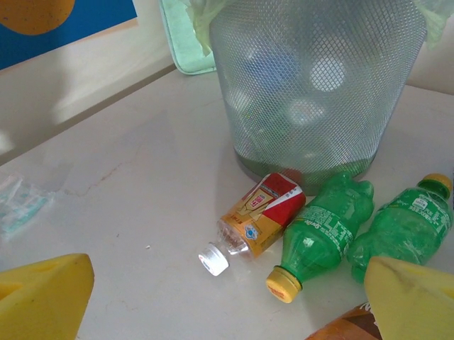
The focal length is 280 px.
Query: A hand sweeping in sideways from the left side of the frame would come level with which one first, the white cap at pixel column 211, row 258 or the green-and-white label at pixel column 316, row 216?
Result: the white cap
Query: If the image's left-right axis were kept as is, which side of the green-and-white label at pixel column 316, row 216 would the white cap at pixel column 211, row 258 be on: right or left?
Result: left
